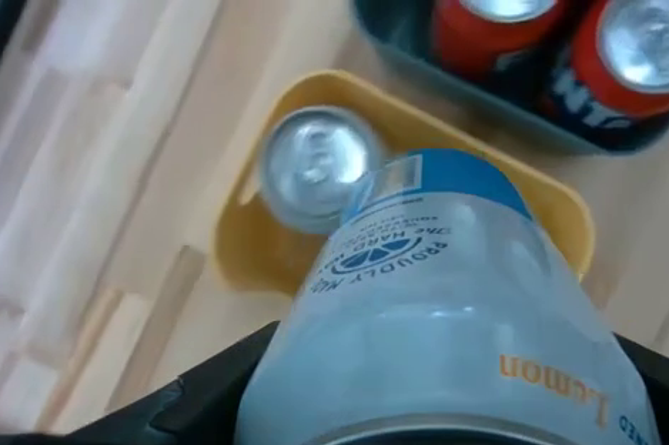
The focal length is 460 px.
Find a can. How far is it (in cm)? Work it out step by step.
Pixel: (323, 151)
Opposite edges: (277, 217), (351, 113)
Apparent size = √((351 - 277)² + (217 - 113)²) = 128 px
Physical size ≈ 6.2 cm
Depth = focal length × physical size / apparent size = 460 × 6.2 / 128 = 22.3 cm
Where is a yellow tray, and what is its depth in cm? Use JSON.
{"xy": [266, 254], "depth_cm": 32.9}
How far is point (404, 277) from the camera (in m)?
0.07
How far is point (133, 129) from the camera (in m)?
0.35
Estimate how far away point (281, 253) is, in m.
0.34
